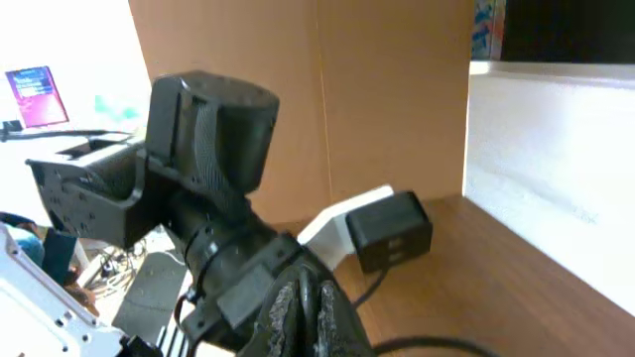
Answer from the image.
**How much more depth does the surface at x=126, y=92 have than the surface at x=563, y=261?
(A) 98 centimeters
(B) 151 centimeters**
B

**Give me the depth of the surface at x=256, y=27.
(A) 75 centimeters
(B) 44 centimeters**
A

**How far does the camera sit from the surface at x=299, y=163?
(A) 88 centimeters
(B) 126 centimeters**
A

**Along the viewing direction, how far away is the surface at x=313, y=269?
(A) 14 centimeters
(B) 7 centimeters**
A

